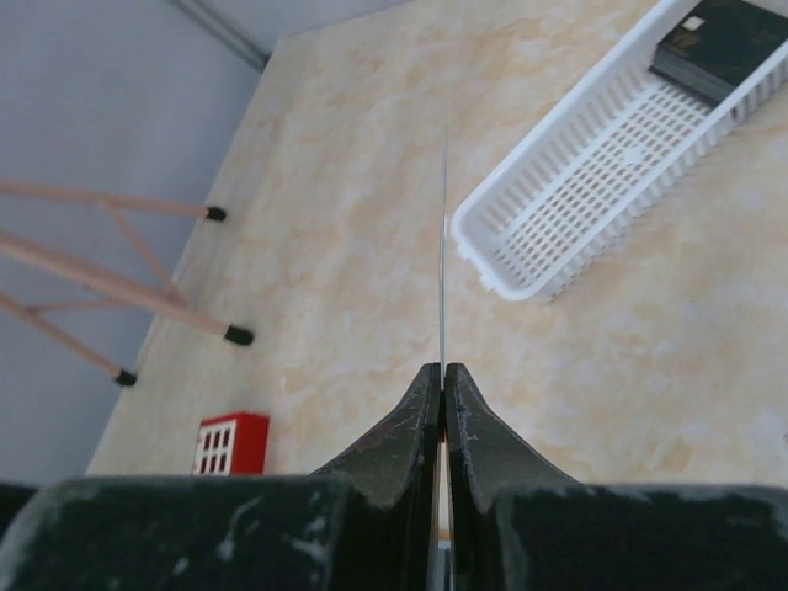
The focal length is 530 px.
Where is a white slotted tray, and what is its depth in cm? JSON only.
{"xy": [617, 142], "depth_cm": 40.0}
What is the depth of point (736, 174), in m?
0.345
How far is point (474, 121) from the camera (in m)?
0.499
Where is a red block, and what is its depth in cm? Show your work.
Pixel: (232, 434)
Edge pixels: (197, 443), (266, 443)
Apparent size = 266 - 197 = 69 px
True size ≈ 6.7 cm
Distance from the camera = focal length · true size / apparent size = 530 · 6.7 / 69 = 51.5 cm
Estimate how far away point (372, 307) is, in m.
0.487
